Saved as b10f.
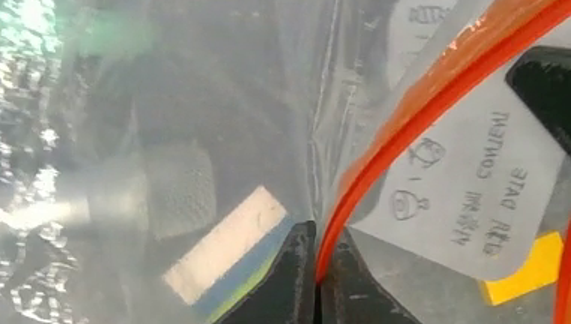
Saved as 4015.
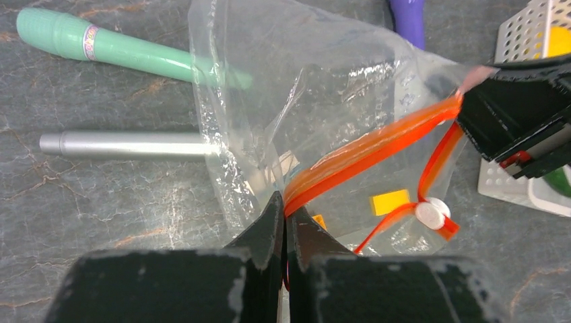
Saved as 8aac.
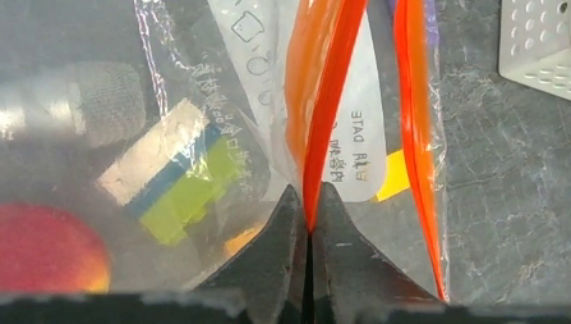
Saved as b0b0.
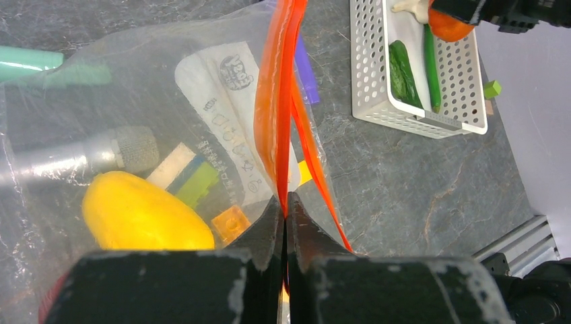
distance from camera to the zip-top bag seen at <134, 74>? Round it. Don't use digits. Thirty centimetres.
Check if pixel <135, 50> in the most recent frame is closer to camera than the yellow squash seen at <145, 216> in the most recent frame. No.
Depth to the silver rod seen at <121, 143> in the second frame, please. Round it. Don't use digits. Thirty centimetres.
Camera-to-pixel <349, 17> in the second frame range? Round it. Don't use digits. Forty centimetres.
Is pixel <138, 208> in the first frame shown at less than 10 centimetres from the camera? No.
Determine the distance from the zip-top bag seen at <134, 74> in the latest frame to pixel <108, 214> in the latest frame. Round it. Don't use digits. Sixteen centimetres.
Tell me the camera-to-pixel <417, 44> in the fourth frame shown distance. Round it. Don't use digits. Fifty-four centimetres.
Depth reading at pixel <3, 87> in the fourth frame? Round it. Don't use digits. Twenty-four centimetres.
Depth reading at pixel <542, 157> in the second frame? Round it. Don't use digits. Eighteen centimetres.
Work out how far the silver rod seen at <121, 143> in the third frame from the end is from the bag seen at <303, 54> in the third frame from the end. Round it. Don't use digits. Twenty-four centimetres.
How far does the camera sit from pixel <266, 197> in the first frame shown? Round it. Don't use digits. Thirty-one centimetres.
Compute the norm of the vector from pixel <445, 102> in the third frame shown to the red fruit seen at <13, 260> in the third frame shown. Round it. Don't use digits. Twenty-nine centimetres.
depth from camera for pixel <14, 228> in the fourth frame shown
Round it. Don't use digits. Twenty-four centimetres.
